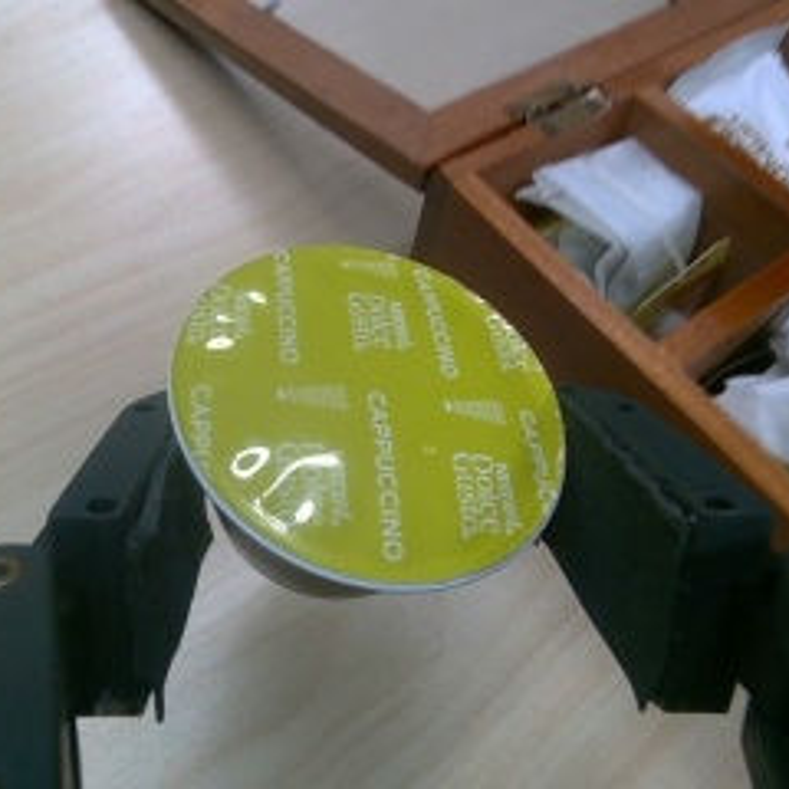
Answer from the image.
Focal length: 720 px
Is the list [the hinge, the lid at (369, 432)] already sorted by image x from largest to smallest, with x growing rightward? Format: JSON
Answer:
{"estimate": "yes"}
Comparing closeness to the camera, which of these claims is accurate: the hinge is nearer or the lid is nearer? Format: JSON
Answer:
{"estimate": "the lid is nearer"}
Would the camera flash's light be weaker by the time it reached the lid than at the hinge? Format: JSON
Answer:
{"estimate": "no"}
If the hinge and the lid got mixed up and traded places, where would the lid sit relative to the hinge afterward, right or left? Format: JSON
Answer:
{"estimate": "right"}
